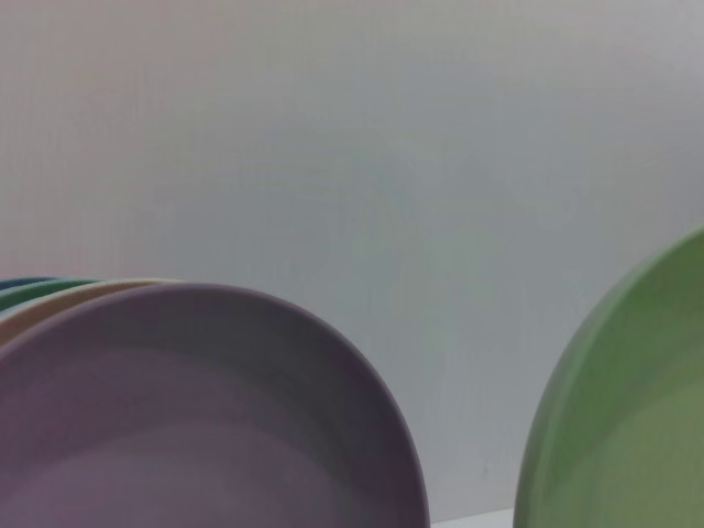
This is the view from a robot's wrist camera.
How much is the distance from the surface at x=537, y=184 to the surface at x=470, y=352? 144 mm.
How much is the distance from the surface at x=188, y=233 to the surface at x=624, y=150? 358 mm.
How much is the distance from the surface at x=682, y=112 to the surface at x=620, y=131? 65 mm.
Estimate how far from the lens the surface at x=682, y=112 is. 572 mm.
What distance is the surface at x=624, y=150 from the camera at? 556 mm.
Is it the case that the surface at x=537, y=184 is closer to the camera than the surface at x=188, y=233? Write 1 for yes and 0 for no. 0
